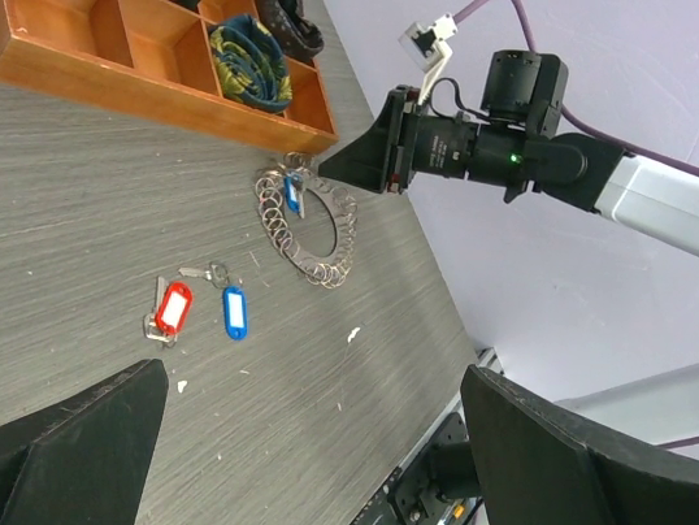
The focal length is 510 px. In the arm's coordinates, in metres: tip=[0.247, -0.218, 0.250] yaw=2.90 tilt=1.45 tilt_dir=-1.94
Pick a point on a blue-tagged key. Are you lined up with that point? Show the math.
Blue-tagged key: pixel (234, 295)
Spot straight below the gripper: (23, 478)
Gap right in the picture ≈ 0.127 m
Gap up in the picture ≈ 0.175 m
Picture right, in the arm's axes = (cos(yaw), sin(yaw)) = (cos(2.90), sin(2.90)) = (-0.971, 0.239)
Picture up, in the arm's axes = (-sin(yaw), cos(yaw)) = (-0.239, -0.971)
Move = gap right × picture right + gap up × picture up = 0.127 × (-0.971, 0.239) + 0.175 × (-0.239, -0.971) = (-0.165, -0.140) m
New position = tip + move = (0.247, -0.218) + (-0.165, -0.140) = (0.082, -0.358) m
Length of the move = √((-0.165)² + (-0.140)²) = 0.216 m
Lined up (within 0.02 m)? 0.216 ≥ 0.02, so no
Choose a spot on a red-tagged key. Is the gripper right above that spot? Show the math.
Red-tagged key: pixel (170, 317)
Spot straight below the gripper: (23, 478)
Gap right in the picture ≈ 0.070 m
Gap up in the picture ≈ 0.130 m
Picture right, in the arm's axes = (cos(yaw), sin(yaw)) = (cos(2.90), sin(2.90)) = (-0.971, 0.239)
Picture up, in the arm's axes = (-sin(yaw), cos(yaw)) = (-0.239, -0.971)
Move = gap right × picture right + gap up × picture up = 0.070 × (-0.971, 0.239) + 0.130 × (-0.239, -0.971) = (-0.099, -0.110) m
New position = tip + move = (0.247, -0.218) + (-0.099, -0.110) = (0.148, -0.328) m
Length of the move = √((-0.099)² + (-0.110)²) = 0.148 m
Lined up (within 0.02 m)? 0.148 ≥ 0.02, so no
